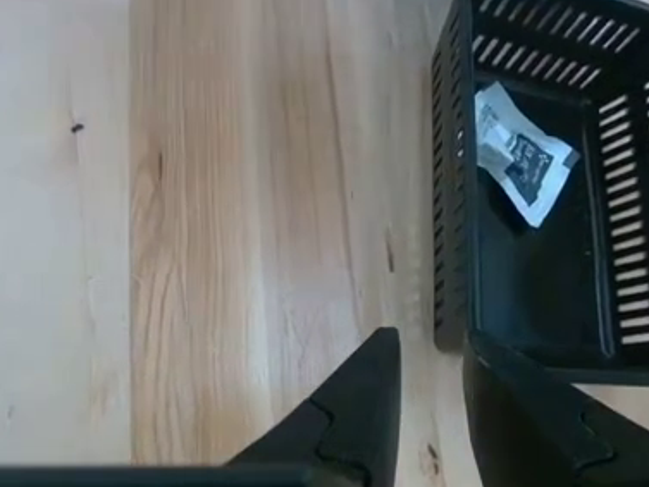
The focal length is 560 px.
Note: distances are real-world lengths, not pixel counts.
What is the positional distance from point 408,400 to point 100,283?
0.370 feet

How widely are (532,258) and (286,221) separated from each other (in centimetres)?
10.7

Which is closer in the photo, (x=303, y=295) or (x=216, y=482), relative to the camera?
(x=216, y=482)

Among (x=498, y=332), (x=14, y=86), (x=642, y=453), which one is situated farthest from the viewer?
(x=498, y=332)

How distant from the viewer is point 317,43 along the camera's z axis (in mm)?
234

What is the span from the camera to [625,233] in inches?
9.18

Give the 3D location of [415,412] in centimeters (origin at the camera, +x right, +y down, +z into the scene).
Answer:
(3.4, 6.2, 20.1)

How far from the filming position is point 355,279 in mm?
210

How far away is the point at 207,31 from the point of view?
0.222 m

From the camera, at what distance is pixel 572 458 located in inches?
2.27

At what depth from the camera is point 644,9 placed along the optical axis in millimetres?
217

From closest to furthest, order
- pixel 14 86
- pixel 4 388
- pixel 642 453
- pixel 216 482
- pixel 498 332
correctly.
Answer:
pixel 216 482, pixel 642 453, pixel 4 388, pixel 14 86, pixel 498 332

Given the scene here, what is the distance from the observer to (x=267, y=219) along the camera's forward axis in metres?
0.207

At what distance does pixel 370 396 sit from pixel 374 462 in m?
0.015

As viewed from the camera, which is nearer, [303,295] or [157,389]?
[157,389]

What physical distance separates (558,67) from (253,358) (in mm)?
185

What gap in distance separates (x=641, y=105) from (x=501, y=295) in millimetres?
108

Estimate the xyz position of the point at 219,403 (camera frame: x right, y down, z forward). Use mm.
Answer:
(-34, 52, 185)

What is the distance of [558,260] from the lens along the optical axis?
235 mm

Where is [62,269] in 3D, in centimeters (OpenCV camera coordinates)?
(-8.2, 0.8, 18.4)

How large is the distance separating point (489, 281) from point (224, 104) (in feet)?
0.410

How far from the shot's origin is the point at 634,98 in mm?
239

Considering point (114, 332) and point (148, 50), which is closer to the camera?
point (114, 332)
